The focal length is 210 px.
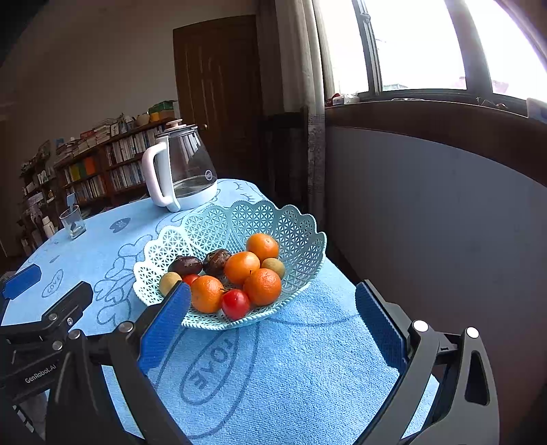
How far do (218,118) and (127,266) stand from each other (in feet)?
6.057

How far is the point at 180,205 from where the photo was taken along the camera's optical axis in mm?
447

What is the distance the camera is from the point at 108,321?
18.3 cm

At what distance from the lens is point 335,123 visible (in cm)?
95.5

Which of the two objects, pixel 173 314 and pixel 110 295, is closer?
pixel 173 314

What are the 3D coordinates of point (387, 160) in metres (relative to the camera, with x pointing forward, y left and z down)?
(0.640, -0.414, -0.228)

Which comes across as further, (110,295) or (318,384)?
(110,295)

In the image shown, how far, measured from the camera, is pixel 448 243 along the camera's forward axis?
417 millimetres

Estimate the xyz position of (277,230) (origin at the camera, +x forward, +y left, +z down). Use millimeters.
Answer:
(291, -8, 8)

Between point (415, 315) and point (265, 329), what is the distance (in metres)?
0.688

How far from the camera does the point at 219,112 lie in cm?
173.9

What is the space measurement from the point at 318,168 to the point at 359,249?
499 millimetres

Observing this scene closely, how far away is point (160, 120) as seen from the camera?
1.481 m

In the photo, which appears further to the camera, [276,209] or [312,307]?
[276,209]

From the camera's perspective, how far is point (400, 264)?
25.80 inches

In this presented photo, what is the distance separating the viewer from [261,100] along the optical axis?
1695 millimetres

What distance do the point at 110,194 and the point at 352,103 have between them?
7.306ft
